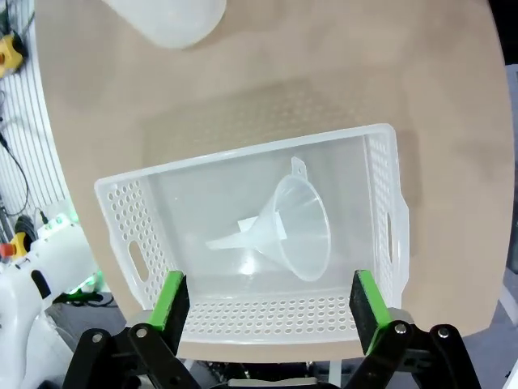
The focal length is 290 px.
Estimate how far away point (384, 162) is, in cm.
23.4
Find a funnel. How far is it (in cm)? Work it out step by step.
Location: (295, 231)
Opposite edges: (261, 210), (323, 273)
Apparent span = √((323 - 261)² + (273 - 210)²) = 88 px
Real span ≈ 10.6 cm
Distance from the camera = focal length × real span / apparent span = 290 × 10.6 / 88 = 34.9 cm
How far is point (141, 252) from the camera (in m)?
0.326
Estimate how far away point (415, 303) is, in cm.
32.9
